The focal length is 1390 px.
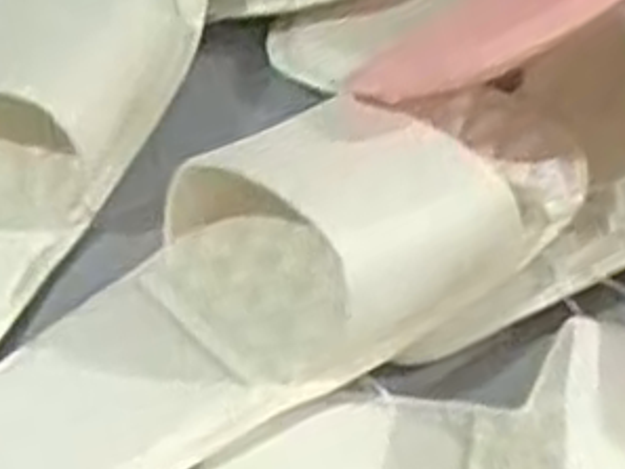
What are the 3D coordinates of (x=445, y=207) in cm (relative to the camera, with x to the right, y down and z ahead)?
(4.3, -0.9, 45.3)

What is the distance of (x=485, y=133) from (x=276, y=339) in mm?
115

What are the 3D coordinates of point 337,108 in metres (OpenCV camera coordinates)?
(0.009, -0.043, 0.485)

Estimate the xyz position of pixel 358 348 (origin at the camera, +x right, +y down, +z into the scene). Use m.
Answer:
(0.015, 0.036, 0.443)

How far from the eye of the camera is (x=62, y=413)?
1.462 ft

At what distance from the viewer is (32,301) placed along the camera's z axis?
0.48m

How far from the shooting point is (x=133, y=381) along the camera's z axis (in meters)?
0.45

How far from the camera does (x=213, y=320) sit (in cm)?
46.0

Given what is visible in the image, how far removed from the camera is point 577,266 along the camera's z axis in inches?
18.85

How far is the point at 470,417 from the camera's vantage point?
1.481ft

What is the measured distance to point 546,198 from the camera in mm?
474

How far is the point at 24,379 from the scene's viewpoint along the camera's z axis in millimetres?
462

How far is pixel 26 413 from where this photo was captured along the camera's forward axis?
0.45m
